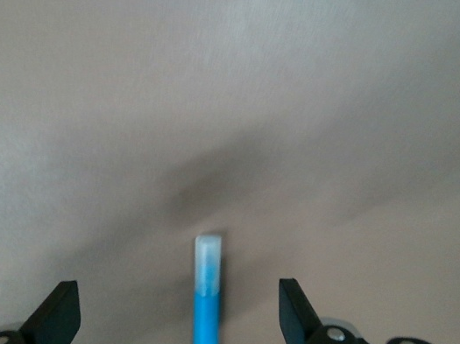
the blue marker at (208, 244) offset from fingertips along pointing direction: 4.2 cm.
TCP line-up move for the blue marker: Right by 1.5 cm, up by 0.5 cm.
